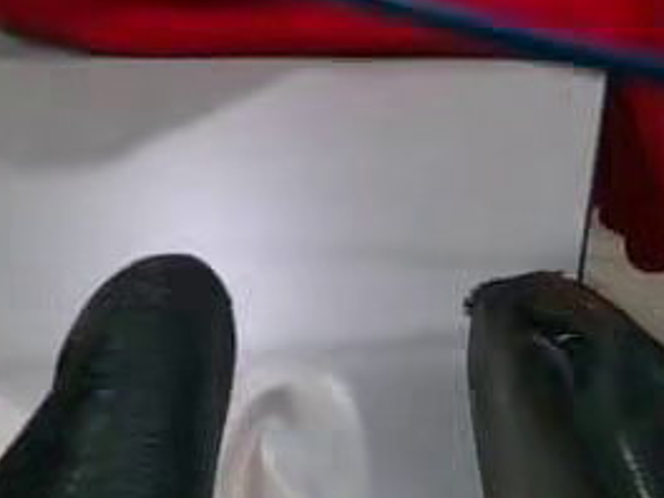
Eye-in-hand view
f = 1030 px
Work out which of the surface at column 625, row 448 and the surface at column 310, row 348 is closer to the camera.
surface at column 625, row 448

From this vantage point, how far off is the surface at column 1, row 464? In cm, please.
7.0

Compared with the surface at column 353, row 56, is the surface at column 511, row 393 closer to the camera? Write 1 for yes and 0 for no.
1

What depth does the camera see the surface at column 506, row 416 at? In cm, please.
8.4

